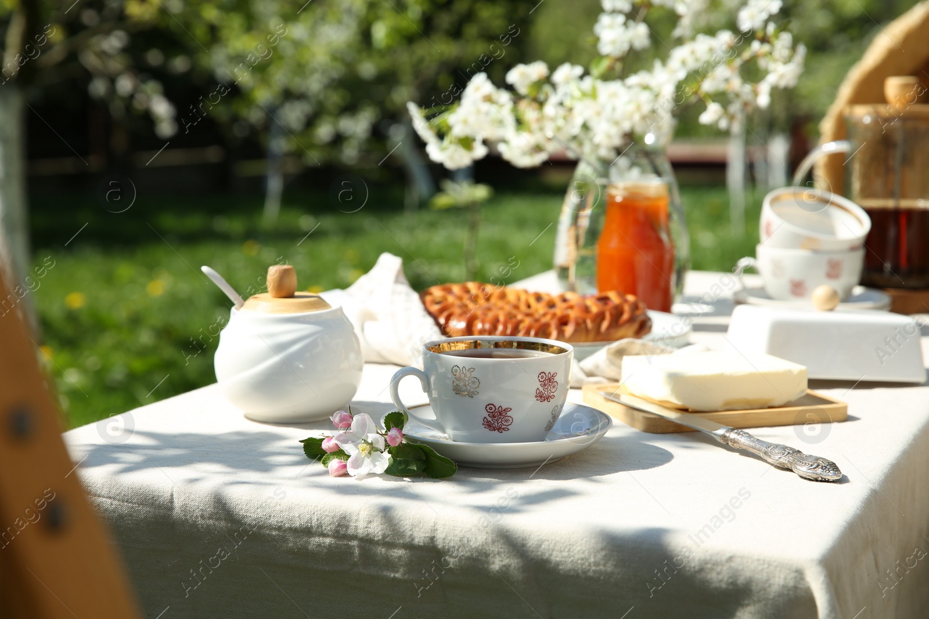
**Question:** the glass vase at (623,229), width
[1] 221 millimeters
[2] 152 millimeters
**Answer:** [2] 152 millimeters

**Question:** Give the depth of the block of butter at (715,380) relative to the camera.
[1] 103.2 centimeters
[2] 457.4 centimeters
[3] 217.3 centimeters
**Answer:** [1] 103.2 centimeters

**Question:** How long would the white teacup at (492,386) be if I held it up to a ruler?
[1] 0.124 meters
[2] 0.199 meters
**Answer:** [1] 0.124 meters

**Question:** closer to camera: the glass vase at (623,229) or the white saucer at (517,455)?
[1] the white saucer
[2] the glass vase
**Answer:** [1] the white saucer

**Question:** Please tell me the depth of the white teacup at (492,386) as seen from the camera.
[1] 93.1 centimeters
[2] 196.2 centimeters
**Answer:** [1] 93.1 centimeters

